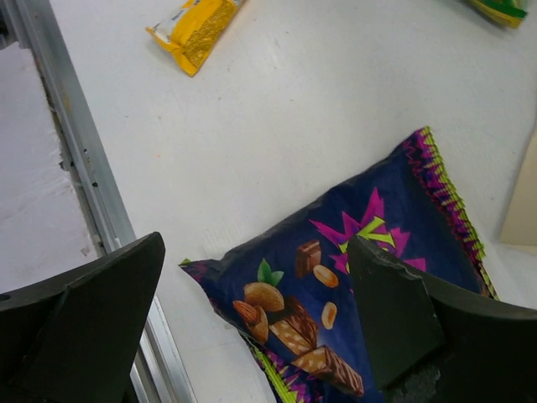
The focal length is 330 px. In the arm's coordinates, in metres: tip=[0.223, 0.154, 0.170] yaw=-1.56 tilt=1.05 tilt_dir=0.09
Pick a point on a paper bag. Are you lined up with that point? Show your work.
Paper bag: at (518, 231)
Spot straight below the gripper: (278, 248)
Offset right in the image ≈ 0.181 m
Offset up in the image ≈ 0.014 m
Image right, in the arm's axes = (cos(yaw), sin(yaw)) = (cos(-1.56), sin(-1.56)) = (0.011, -1.000)
Image up, in the arm's axes = (-sin(yaw), cos(yaw)) = (1.000, 0.011)
Move = offset right × image right + offset up × image up = 0.181 × (0.011, -1.000) + 0.014 × (1.000, 0.011) = (0.016, -0.181) m
Goal = tip + move = (0.223, 0.154) + (0.016, -0.181) = (0.239, -0.027) m
Distance to move = √(0.016² + (-0.181)²) = 0.182 m
Lined up (within 0.02 m)? 0.182 ≥ 0.02, so no
